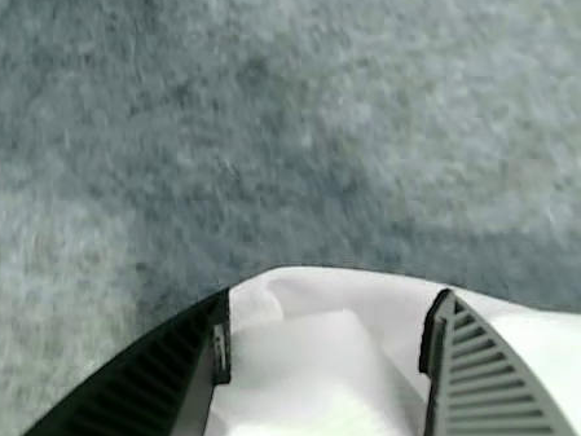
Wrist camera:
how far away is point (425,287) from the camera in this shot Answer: 14.5 cm
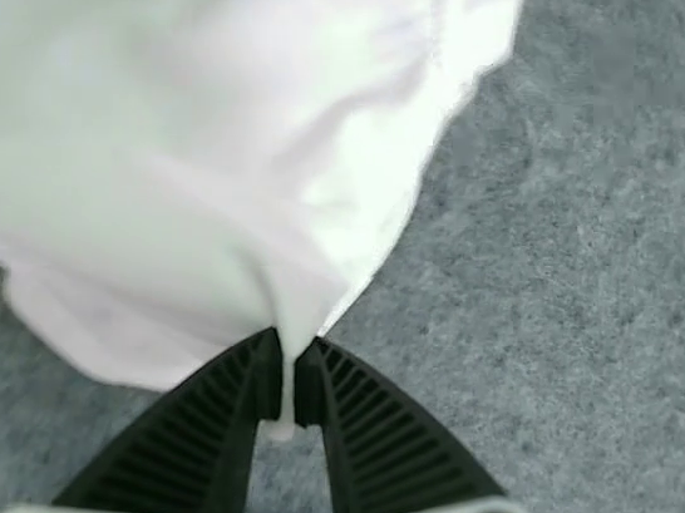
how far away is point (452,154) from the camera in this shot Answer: 21.7 cm
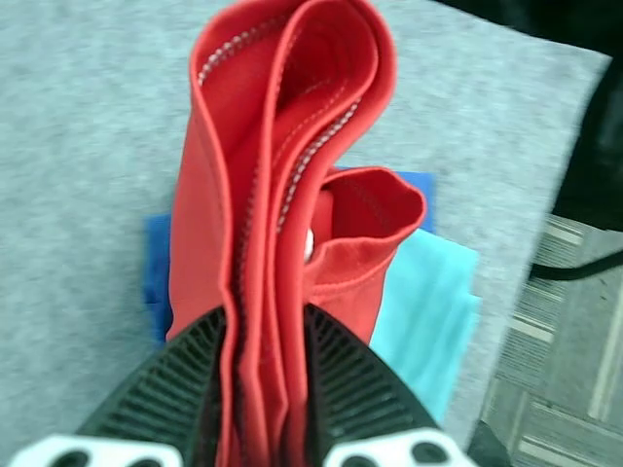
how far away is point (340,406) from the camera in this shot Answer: 8.6 cm
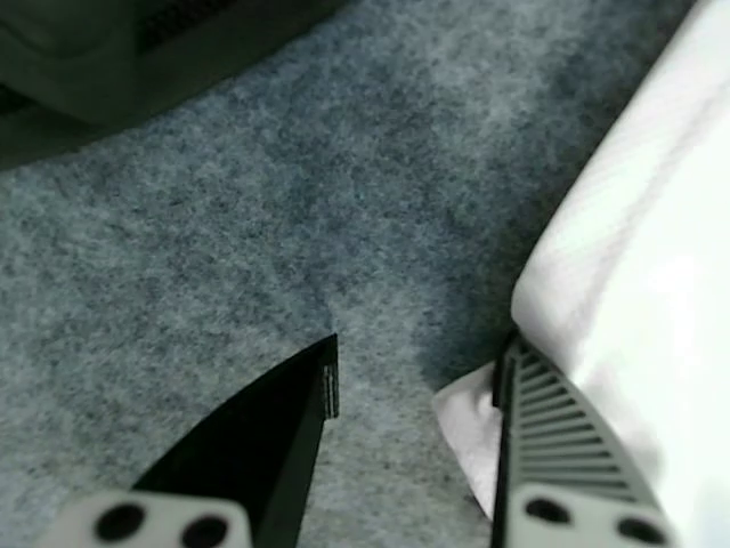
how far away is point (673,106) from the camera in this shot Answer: 11.4 cm
